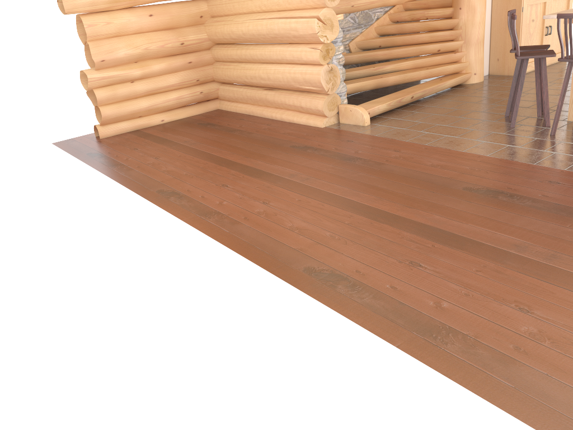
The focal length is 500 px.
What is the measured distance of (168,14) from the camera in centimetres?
862

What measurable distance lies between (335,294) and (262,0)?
5.89m

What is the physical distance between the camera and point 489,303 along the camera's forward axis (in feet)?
9.86

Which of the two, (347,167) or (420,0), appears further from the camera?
(420,0)

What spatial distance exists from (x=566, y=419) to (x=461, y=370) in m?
0.49

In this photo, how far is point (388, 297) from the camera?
319 cm

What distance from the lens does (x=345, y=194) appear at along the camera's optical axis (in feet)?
16.0

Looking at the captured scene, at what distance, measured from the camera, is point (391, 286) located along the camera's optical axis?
3293mm

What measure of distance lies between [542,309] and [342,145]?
3848 mm

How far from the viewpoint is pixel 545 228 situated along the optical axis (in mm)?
3760

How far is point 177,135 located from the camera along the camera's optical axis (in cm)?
804

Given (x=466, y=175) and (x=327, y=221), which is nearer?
(x=327, y=221)

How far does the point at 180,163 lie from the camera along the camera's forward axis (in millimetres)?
6555

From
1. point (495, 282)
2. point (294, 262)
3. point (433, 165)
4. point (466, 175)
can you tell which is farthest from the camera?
point (433, 165)

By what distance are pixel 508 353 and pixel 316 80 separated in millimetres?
5237

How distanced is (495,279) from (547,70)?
751 centimetres

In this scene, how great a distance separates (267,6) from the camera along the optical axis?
7630 millimetres

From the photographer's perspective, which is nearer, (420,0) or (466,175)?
(466,175)

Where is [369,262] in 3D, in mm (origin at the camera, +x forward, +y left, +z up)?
(3621, -606, -345)

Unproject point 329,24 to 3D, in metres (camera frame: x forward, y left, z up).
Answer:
(6.86, -0.60, 2.63)

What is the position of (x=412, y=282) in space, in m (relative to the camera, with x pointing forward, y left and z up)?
(3.31, -0.84, -0.45)

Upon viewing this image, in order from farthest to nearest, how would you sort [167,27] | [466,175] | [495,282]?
[167,27], [466,175], [495,282]

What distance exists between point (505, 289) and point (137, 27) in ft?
24.5
